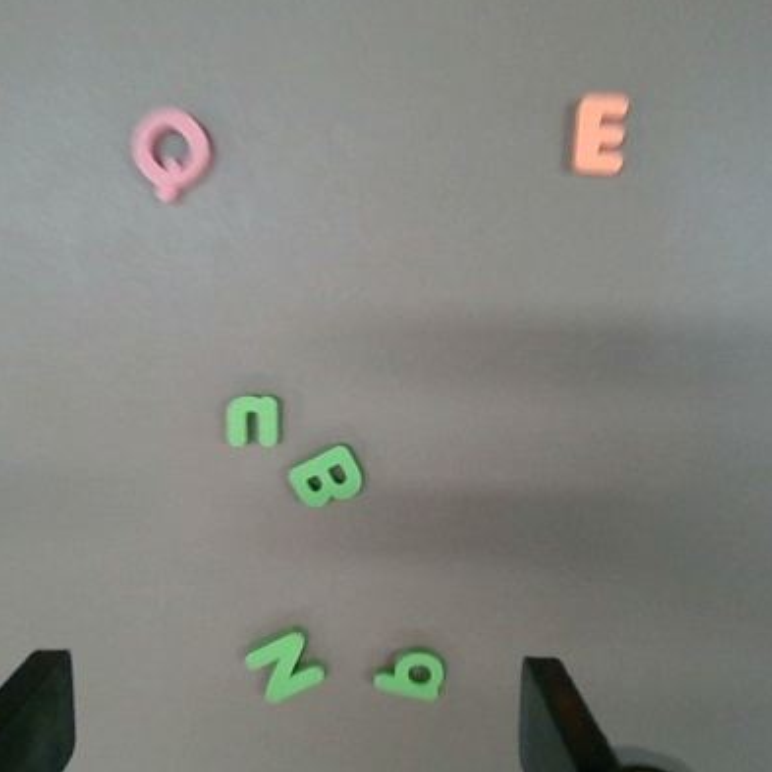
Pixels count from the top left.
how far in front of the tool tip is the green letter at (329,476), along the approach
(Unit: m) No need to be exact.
0.20 m
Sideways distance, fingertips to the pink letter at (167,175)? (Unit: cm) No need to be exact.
left: 7 cm
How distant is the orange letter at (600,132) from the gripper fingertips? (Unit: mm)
279 mm
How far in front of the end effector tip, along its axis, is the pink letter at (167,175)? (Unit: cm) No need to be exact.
19 cm
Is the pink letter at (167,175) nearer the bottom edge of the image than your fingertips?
no
